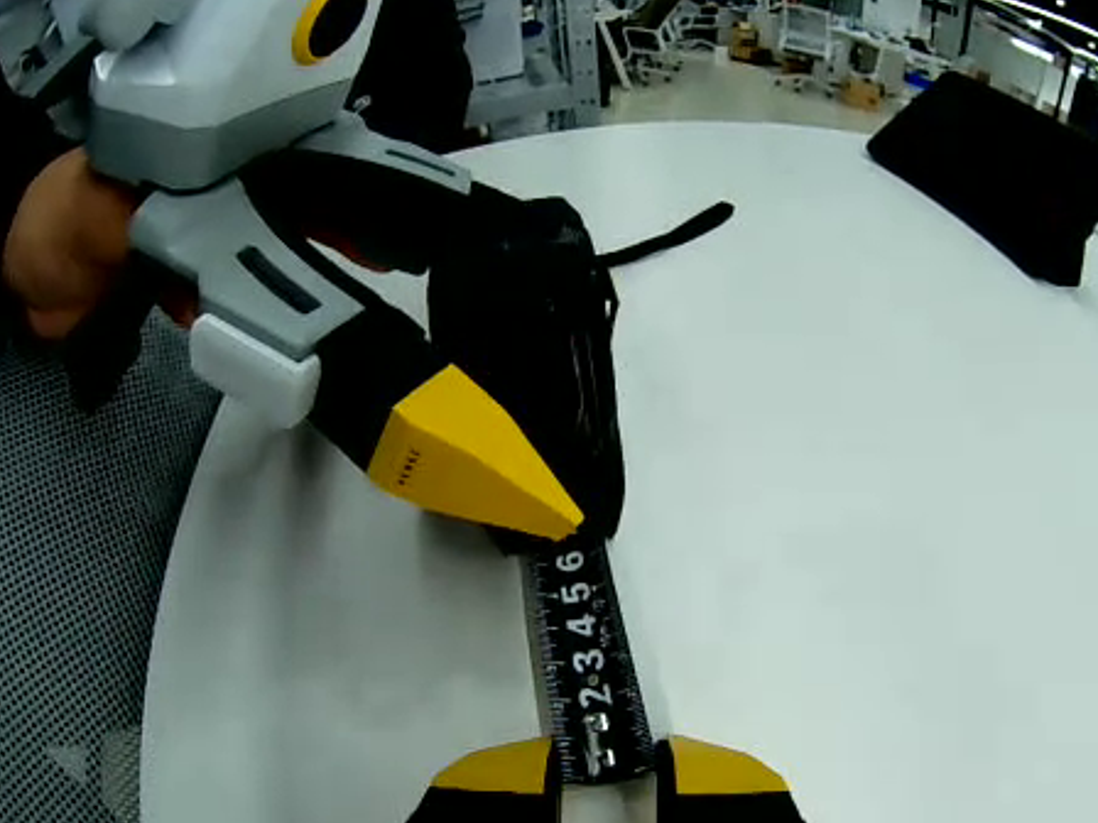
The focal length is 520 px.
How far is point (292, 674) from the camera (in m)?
0.137
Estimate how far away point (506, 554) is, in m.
0.156
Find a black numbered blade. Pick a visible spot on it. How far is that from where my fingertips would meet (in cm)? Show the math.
Where the fingertips would meet: pixel (626, 718), depth ≈ 12.5 cm
Black numbered blade: pixel (601, 736), depth ≈ 10.6 cm
Forward = object depth − fingertip depth = 10.6 − 12.5 = -1.9 cm
Right of the fingertips ≈ -0.6 cm
Down from the fingertips ≈ -0.5 cm
Distance = √(forward² + right² + down²) = √((-1.9)² + (-0.6)² + (-0.5)²) = 2.1 cm
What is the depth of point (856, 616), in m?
0.139
